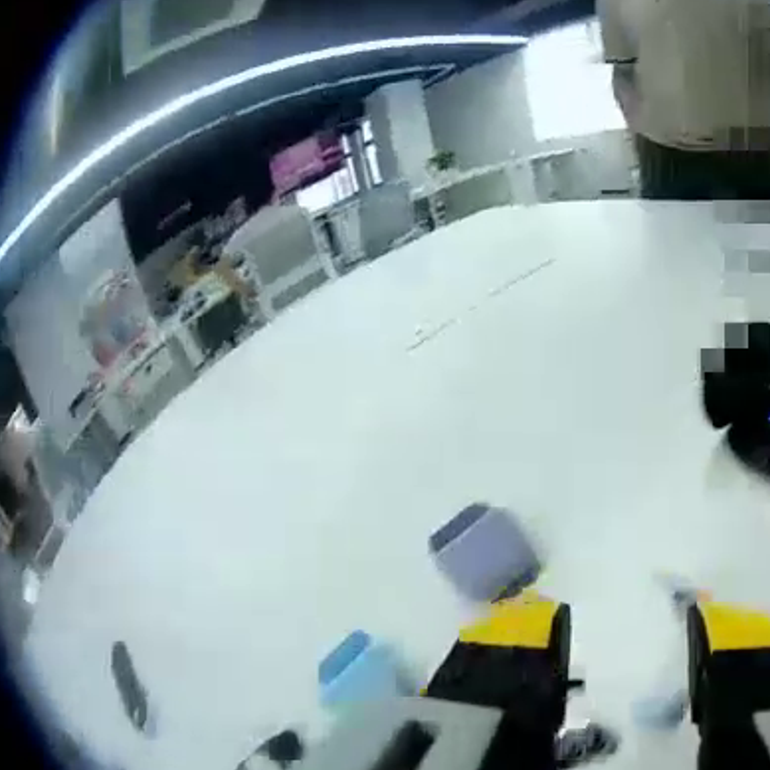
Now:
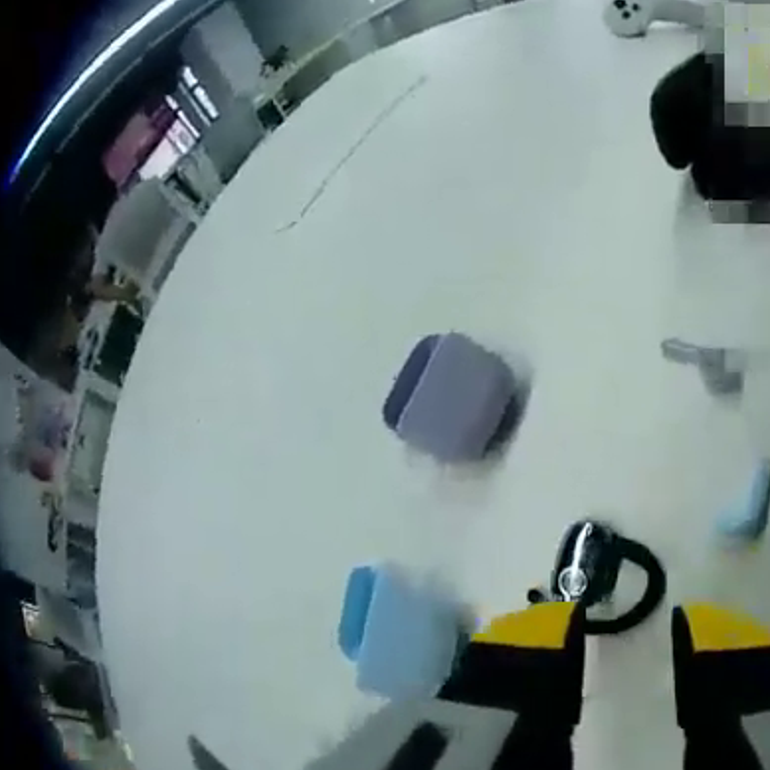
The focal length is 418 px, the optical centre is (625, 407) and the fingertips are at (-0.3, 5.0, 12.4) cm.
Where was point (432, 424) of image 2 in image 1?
[462, 565]
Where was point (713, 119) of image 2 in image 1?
out of view
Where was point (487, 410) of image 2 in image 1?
[506, 572]
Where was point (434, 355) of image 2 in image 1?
[480, 520]
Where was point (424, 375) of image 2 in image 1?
[468, 530]
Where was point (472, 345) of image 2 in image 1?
[509, 524]
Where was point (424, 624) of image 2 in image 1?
[391, 689]
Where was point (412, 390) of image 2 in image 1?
[455, 537]
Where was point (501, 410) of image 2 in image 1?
[516, 576]
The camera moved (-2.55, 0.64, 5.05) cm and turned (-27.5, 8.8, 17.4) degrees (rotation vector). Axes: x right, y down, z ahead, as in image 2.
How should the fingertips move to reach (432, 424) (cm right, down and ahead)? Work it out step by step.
Same point in image 1: (462, 565)
Lens distortion: too large to triangulate
Depth by eye: about 14.6 cm
Right of the camera: about -7.3 cm
Down from the camera: about 0.7 cm
From the fingertips = (right, down, depth) - fingertips = (-7.3, 0.7, 14.6) - (-0.3, 5.0, 12.4) = (-7.0, -4.3, 2.2) cm
Would closing now pinch that exact spot? no
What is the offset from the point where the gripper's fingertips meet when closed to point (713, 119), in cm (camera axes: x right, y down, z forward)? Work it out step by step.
Same point in image 1: out of view, so can't triangulate
Depth by eye: about 17.3 cm
Right of the camera: about 4.5 cm
Down from the camera: about -14.7 cm
From the fingertips = (right, down, depth) - fingertips = (4.5, -14.7, 17.3) - (-0.3, 5.0, 12.4) = (4.8, -19.7, 4.9) cm
Would closing now pinch that exact spot? no
